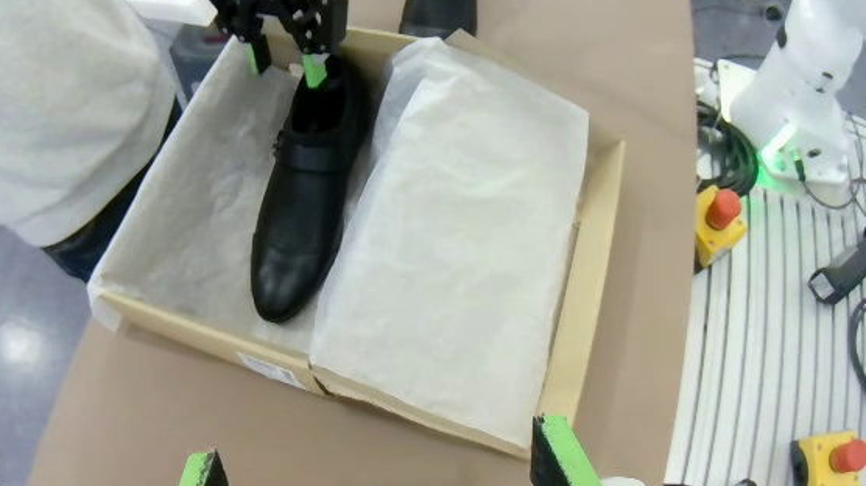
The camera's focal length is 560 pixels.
**Question:** I need the white label at the white tissue paper at (435, 316). Do I move it left or right in the picture?
**Answer:** right

**Question:** Compared with the shoe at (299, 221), is the white tissue paper at (435, 316) on the right or the left in the picture?
**Answer:** right

**Question:** Is the shoe over 10 cm across? (yes/no)
**Answer:** no

**Question:** To reach the shoe, which vertical direction in the picture must the white label travel?
**Answer:** up

**Question:** To get to the shoe, what vertical direction in the photo does the white tissue paper at (435, 316) need to move in?
**Answer:** up

